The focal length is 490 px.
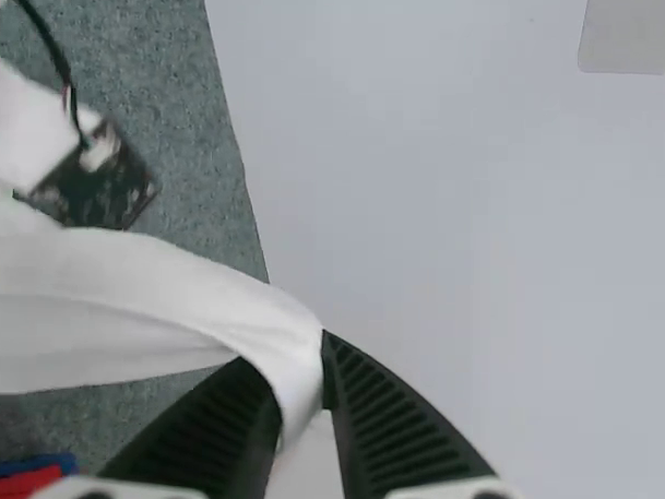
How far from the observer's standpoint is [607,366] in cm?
43.7

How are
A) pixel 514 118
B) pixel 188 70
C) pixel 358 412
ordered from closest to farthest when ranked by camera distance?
pixel 358 412 → pixel 514 118 → pixel 188 70

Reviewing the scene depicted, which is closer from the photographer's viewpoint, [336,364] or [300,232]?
[336,364]

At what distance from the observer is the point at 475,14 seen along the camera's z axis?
0.379 m

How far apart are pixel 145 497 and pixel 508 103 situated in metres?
0.393

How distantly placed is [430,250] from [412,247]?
0.063 ft

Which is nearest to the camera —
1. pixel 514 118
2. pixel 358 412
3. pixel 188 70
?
pixel 358 412

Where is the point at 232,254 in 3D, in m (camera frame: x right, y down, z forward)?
(-0.127, 0.007, 0.623)

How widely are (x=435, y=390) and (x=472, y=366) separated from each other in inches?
2.43

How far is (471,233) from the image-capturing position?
45.6cm

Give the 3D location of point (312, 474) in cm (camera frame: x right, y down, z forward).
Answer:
(-2.4, 27.7, 61.4)

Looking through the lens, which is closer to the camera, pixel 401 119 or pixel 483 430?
pixel 401 119

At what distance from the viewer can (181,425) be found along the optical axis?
9.1 cm

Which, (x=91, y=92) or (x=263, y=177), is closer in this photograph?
(x=91, y=92)

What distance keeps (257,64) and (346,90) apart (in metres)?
0.094

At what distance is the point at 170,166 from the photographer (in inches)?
19.99

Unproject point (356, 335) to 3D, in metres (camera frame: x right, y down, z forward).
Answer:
(0.028, 0.101, 0.577)

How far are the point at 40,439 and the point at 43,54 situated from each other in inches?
11.81

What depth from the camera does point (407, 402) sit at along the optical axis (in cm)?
9.9

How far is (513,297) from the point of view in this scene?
0.464m

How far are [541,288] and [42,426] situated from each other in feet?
1.423

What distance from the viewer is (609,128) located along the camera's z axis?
14.44 inches

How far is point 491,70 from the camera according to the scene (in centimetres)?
38.9
